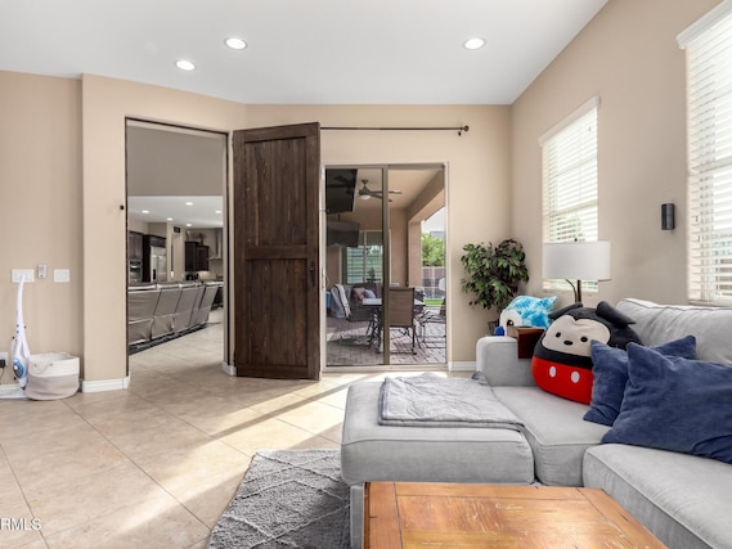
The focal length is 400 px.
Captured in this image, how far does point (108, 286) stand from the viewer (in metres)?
3.77

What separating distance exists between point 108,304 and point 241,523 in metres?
2.92

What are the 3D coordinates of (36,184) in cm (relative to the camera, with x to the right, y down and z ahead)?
(-310, -85, 371)

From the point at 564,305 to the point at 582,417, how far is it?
1807 mm

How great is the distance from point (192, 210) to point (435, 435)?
975 centimetres

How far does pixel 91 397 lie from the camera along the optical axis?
11.6ft

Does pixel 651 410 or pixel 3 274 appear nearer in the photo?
pixel 651 410

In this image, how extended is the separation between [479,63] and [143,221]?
11249 millimetres

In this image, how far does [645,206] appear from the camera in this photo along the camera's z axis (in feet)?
8.12

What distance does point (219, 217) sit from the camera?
37.3ft

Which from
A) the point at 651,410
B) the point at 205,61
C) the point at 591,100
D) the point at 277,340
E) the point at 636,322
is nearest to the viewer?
the point at 651,410

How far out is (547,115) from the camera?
3683mm

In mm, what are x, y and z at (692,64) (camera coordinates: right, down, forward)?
(1752, -1125, 2155)

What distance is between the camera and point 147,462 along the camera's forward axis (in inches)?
91.6

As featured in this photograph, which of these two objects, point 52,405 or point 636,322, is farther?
point 52,405

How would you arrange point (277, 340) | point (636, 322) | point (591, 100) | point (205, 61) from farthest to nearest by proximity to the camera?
point (277, 340), point (205, 61), point (591, 100), point (636, 322)

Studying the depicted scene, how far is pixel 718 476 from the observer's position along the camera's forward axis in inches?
48.3

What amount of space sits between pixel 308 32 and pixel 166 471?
10.5ft

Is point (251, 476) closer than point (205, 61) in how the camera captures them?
Yes

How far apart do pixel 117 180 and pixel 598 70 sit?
13.8 ft

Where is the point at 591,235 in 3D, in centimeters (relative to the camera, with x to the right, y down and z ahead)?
(175, -30, 311)

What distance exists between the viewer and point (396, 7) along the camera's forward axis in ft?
9.22

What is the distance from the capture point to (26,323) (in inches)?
145
